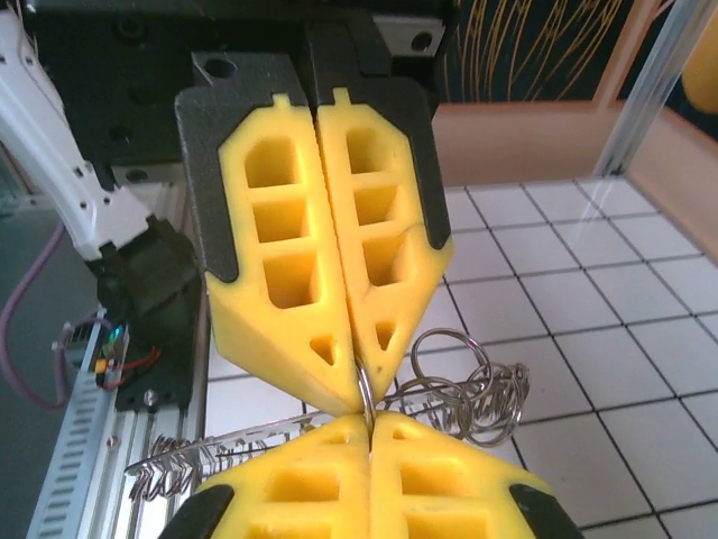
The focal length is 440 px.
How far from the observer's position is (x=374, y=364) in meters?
0.088

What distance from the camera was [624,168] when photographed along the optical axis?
833 mm

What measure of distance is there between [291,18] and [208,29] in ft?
0.059

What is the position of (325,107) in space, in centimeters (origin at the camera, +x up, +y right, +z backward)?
(3.5, -0.7, -9.2)

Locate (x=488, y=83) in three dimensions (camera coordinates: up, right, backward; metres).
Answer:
(0.302, 0.206, -0.699)

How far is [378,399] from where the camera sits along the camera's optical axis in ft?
0.290

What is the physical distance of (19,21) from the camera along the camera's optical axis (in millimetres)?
337

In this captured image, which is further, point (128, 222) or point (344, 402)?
point (128, 222)

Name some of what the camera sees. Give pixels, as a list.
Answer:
- keyring (366, 387)

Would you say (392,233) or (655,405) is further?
(655,405)

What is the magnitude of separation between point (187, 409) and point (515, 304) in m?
0.402

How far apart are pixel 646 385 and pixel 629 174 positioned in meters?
0.495

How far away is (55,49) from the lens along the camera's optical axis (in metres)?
0.086

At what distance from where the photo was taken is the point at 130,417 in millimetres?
434

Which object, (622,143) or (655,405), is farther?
(622,143)

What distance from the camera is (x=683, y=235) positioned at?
0.679 meters

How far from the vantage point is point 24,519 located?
1.217ft

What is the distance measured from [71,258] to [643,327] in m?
0.743
